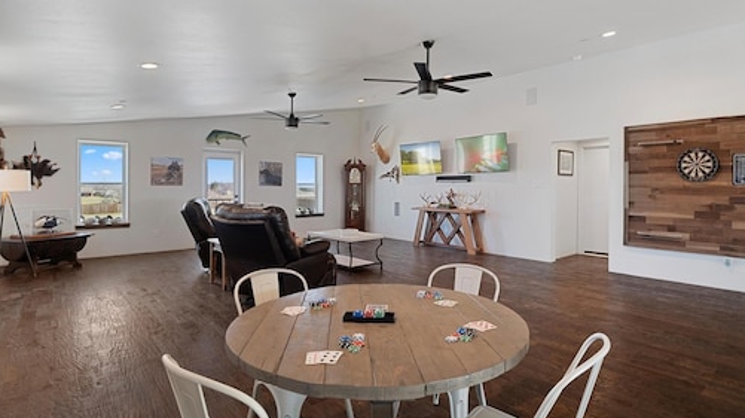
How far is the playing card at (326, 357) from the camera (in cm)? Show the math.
Opposite edges: (305, 358), (341, 357)
Real size ~ 12.1 cm
Apparent size = sqrt((341 - 305)**2 + (358 - 357)**2) = 36 px
Focal length ~ 430 px
Distance from the camera = focal length * real size / apparent size = 430 * 12.1 / 36 = 144.5 cm
